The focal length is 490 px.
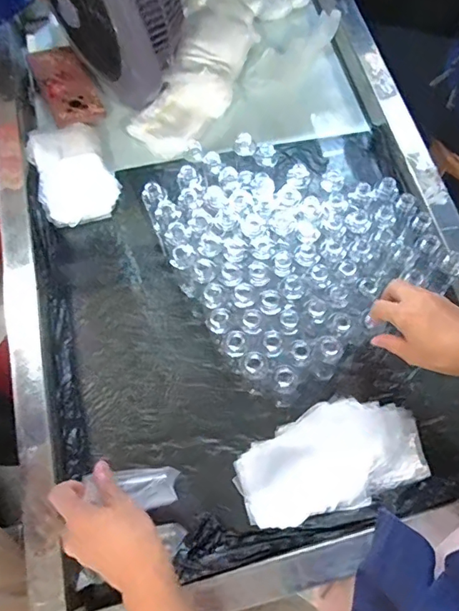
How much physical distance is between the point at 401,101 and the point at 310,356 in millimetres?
442

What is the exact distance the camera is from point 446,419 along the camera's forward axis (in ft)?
1.90

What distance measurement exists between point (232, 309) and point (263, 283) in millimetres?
51

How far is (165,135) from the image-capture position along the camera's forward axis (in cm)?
75.9

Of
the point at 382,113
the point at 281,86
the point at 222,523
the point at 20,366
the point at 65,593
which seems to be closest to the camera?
the point at 65,593

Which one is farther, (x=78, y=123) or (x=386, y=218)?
(x=78, y=123)

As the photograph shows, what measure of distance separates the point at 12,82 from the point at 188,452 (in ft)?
2.12

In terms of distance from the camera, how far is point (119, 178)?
74.1cm

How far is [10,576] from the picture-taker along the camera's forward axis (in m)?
0.63

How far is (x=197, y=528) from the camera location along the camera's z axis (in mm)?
544

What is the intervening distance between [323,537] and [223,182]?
1.460 ft

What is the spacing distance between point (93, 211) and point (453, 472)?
591mm

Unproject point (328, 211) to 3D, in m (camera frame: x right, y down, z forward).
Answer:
(0.127, -0.121, 0.620)

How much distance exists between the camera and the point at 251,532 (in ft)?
1.74

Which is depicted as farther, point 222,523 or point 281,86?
point 281,86

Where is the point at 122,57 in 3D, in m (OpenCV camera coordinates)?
(-0.148, -0.346, 0.705)

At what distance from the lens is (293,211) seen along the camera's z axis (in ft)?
2.04

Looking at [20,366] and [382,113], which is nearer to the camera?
[20,366]

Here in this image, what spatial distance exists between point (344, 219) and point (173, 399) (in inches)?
12.43

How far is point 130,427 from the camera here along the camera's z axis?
2.012 feet

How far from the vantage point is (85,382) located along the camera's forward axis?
63.6 cm

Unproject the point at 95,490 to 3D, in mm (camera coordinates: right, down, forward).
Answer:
(-134, 186, 497)

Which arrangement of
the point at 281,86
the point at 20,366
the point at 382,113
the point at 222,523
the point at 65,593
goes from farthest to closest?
the point at 281,86 → the point at 382,113 → the point at 20,366 → the point at 222,523 → the point at 65,593
